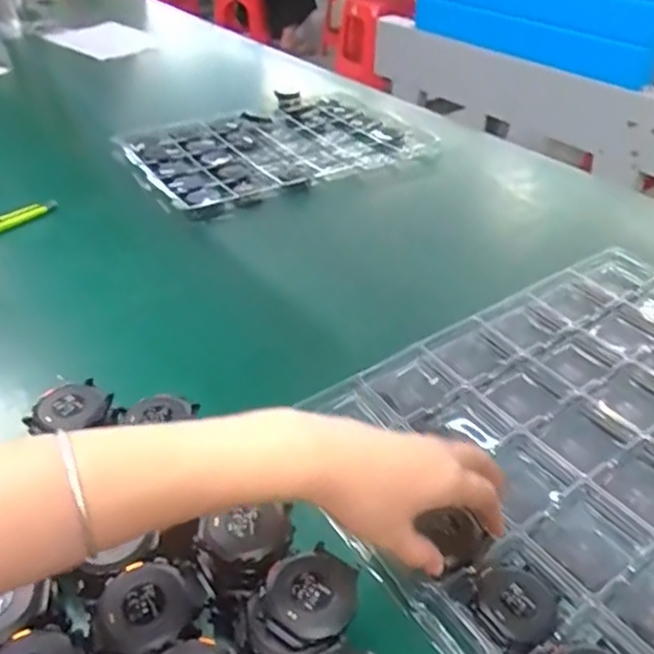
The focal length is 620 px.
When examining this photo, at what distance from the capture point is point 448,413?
51.2 centimetres

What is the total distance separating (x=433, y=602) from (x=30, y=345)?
0.730 meters

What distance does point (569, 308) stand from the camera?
653 mm

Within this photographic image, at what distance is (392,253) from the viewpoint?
1039 mm

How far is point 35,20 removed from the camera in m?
1.715

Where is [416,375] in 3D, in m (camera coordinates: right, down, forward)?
(0.079, 0.043, 0.549)

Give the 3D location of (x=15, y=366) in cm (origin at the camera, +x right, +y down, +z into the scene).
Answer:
(-45.9, 5.8, 91.3)

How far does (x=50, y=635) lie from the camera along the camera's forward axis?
307mm

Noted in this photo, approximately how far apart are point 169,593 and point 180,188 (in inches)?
24.61

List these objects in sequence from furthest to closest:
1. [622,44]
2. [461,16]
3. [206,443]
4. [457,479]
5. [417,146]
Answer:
[461,16], [622,44], [417,146], [457,479], [206,443]

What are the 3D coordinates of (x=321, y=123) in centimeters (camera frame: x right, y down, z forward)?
(-0.9, -34.3, 104.4)

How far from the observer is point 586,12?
1532mm

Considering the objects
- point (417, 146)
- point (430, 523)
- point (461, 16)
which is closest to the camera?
point (430, 523)

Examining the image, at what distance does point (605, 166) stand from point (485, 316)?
1.285 metres

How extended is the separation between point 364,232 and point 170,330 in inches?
13.35

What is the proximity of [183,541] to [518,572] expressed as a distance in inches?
8.32

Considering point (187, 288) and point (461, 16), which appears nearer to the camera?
point (187, 288)

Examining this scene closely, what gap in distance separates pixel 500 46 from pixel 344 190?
3.641 ft

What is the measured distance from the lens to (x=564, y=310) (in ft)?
2.135

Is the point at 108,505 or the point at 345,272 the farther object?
the point at 345,272

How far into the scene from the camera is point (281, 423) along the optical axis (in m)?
0.313

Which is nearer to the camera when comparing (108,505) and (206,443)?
(108,505)

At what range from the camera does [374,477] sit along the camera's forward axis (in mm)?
316
